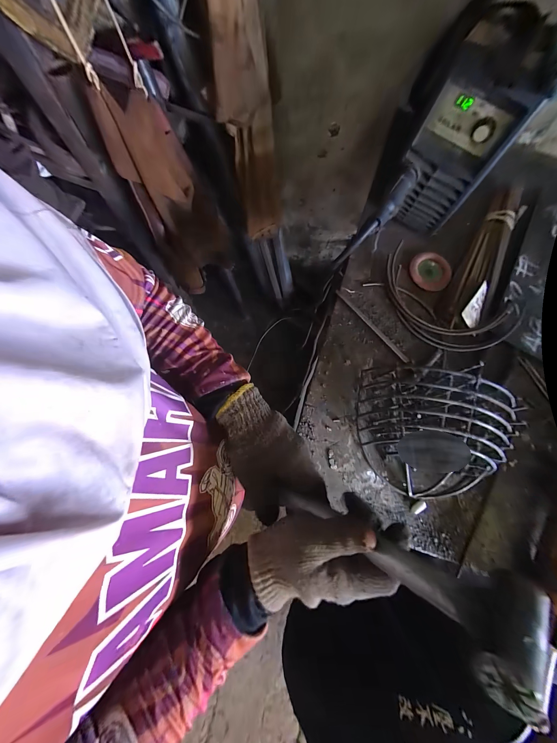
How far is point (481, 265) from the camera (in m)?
0.471
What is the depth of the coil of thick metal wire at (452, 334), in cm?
47.2
